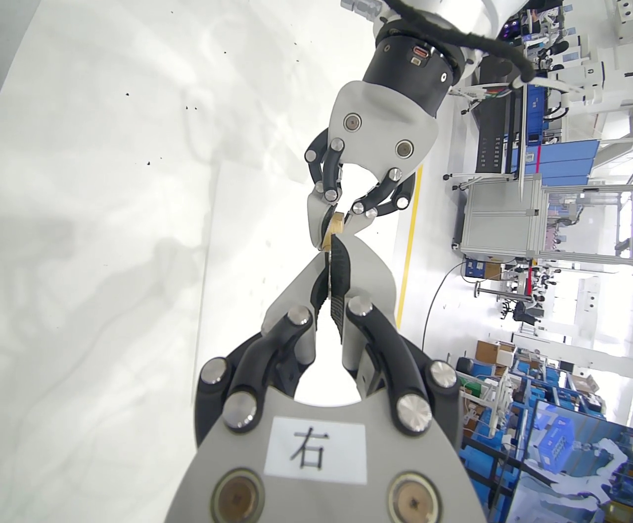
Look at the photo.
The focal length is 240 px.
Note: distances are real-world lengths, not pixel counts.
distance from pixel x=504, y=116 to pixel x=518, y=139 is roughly 0.38 metres
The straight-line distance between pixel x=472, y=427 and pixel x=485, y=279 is 1.90 metres.
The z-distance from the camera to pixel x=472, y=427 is 2.34 metres.
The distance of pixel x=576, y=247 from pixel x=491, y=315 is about 3.18 metres.
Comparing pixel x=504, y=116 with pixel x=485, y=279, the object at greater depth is pixel x=485, y=279.
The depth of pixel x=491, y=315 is 4.93 metres.
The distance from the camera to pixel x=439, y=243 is 2.65 metres.
